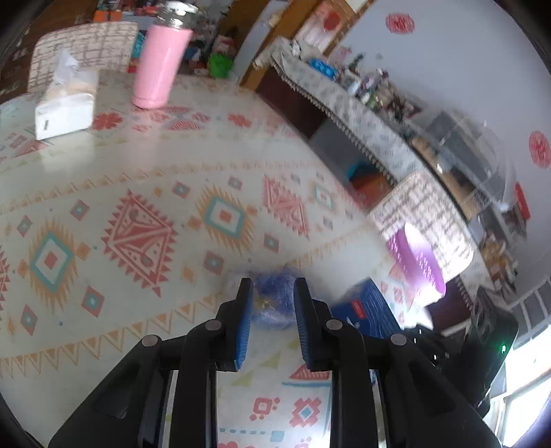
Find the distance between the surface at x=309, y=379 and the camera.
I'd say 158 millimeters.

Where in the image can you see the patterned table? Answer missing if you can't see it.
x=138, y=178

